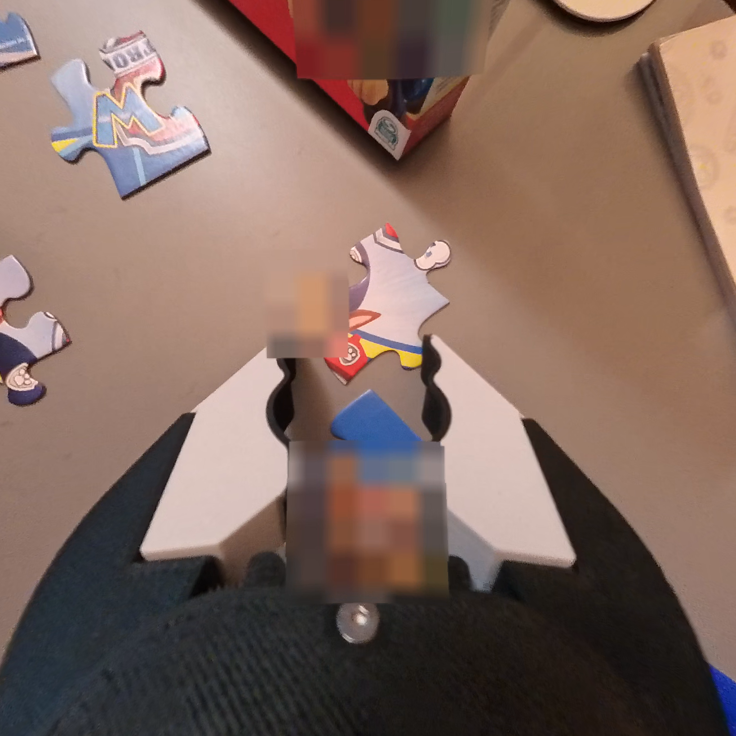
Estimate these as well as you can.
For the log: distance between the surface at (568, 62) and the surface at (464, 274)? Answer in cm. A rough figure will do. 10
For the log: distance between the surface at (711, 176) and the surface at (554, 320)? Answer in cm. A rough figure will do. 9
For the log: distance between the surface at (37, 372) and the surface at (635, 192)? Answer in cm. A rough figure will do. 27
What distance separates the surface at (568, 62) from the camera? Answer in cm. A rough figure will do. 16
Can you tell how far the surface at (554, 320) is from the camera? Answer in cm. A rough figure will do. 16
